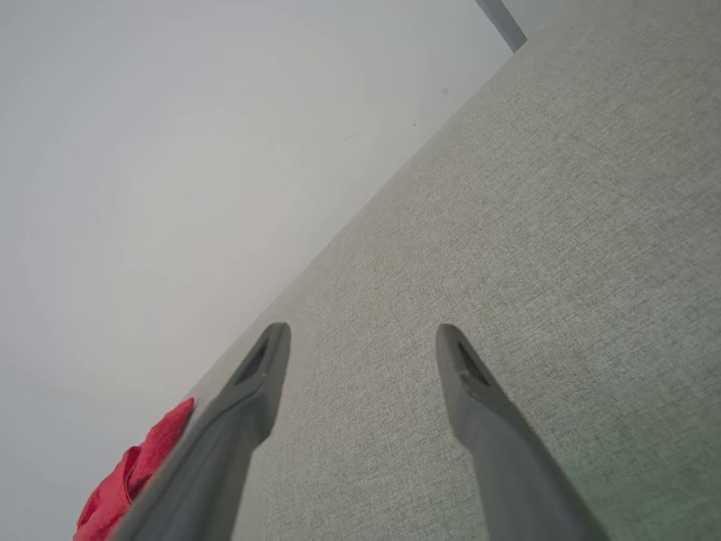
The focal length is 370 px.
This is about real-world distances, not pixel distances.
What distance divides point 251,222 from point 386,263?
463 mm

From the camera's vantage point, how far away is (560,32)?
31.0 cm

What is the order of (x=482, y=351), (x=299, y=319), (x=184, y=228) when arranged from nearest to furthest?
(x=482, y=351) < (x=299, y=319) < (x=184, y=228)

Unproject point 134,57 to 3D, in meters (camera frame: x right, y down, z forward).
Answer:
(-0.329, -0.310, 0.550)

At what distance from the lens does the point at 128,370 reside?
2.774ft

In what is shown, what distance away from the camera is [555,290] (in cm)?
17.2

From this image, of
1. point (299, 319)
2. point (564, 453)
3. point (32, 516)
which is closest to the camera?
point (564, 453)

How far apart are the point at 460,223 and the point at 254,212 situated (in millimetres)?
514

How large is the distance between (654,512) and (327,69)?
2.027ft

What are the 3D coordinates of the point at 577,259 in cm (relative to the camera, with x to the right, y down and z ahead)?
(10.1, -0.5, 17.2)

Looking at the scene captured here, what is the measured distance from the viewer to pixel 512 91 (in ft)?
1.018

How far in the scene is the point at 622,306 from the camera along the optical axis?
146 mm

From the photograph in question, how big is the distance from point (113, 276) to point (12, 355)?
1.258ft

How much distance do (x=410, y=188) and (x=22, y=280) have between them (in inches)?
31.94

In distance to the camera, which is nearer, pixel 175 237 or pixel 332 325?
pixel 332 325

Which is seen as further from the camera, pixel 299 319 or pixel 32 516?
pixel 32 516

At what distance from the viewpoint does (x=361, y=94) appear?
594 millimetres

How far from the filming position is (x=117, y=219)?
672 millimetres

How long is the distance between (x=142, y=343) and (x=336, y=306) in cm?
68.6

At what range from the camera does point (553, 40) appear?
0.310m

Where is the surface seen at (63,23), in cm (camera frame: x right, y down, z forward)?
(-41.2, -34.3, 51.7)

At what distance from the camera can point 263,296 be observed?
0.781 m

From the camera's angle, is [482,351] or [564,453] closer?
[564,453]
